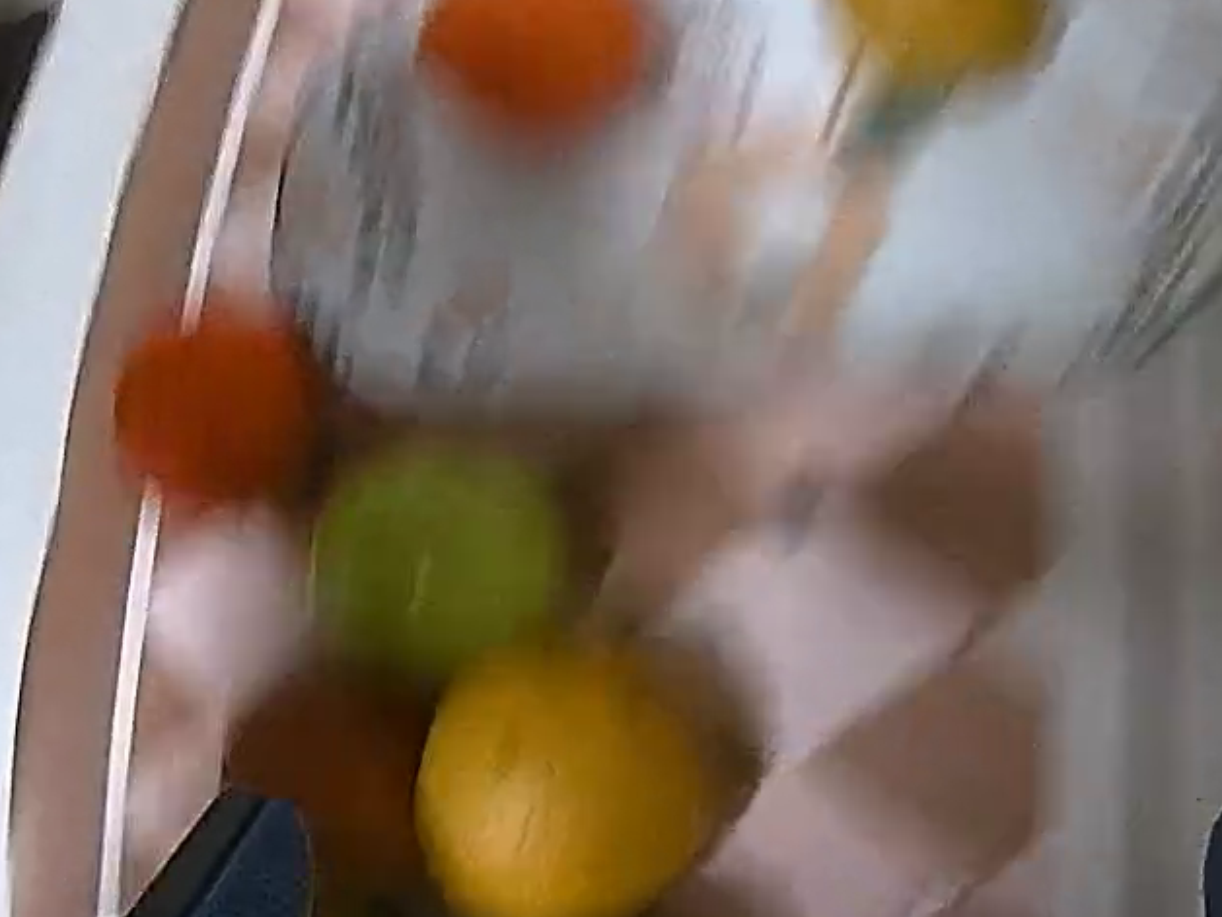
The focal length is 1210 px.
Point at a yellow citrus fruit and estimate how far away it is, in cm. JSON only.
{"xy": [561, 785], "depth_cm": 22.7}
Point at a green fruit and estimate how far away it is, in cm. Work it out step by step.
Pixel: (442, 548)
Opposite edges: (312, 561), (567, 561)
Apparent size = 567 - 312 = 255 px
Actual size ~ 5.9 cm
Distance from the camera = focal length * actual size / apparent size = 1210 * 5.9 / 255 = 28.0 cm
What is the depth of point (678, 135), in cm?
31.9
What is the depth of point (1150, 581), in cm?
26.3
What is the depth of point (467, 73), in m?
0.293
